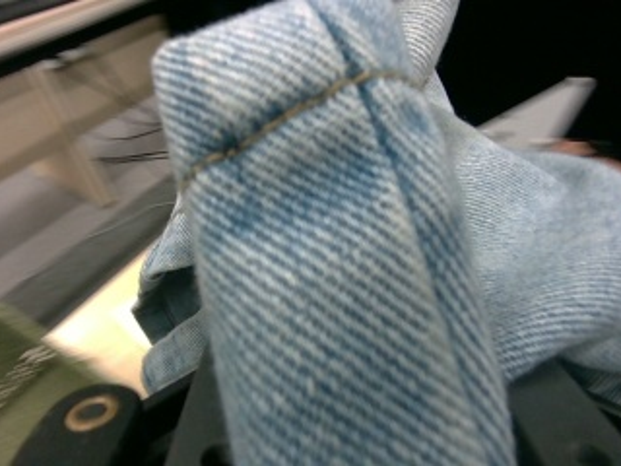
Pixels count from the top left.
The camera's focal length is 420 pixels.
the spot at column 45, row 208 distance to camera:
187.4 centimeters
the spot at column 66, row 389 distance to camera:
49.2 centimeters
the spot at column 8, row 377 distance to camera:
50.9 centimeters
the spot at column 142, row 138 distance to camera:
215.6 centimeters
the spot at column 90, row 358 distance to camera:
51.9 centimeters
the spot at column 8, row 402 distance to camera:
48.6 centimeters
